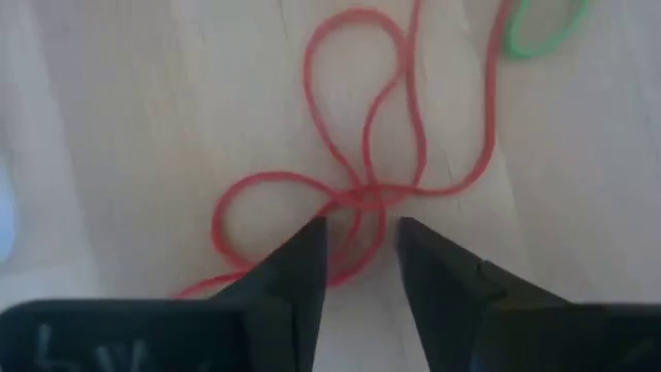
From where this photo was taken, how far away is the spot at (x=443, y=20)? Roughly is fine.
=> About 10 centimeters.
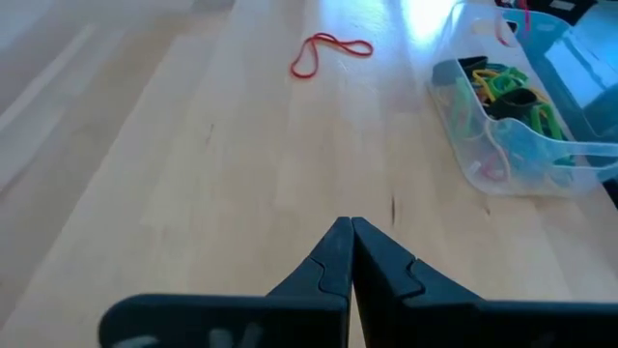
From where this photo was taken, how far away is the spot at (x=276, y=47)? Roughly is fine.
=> About 37 centimeters.
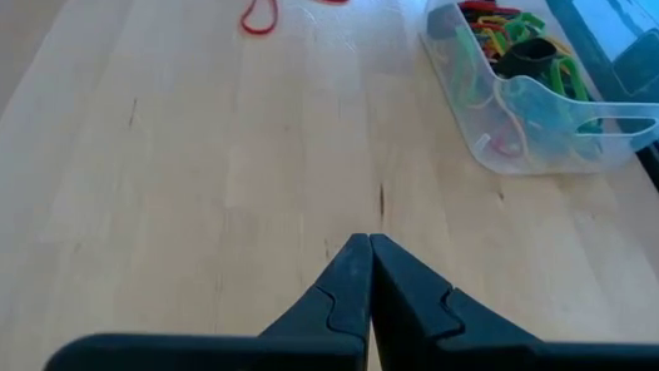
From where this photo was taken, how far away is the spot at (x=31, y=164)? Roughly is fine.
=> About 22 centimeters.
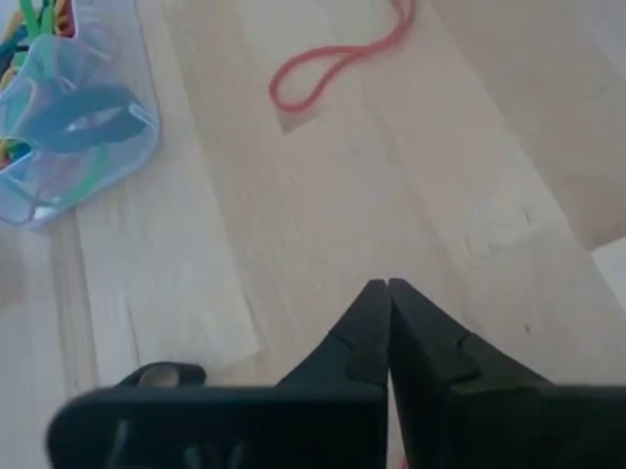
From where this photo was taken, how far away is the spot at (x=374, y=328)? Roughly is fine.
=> About 8 centimeters.
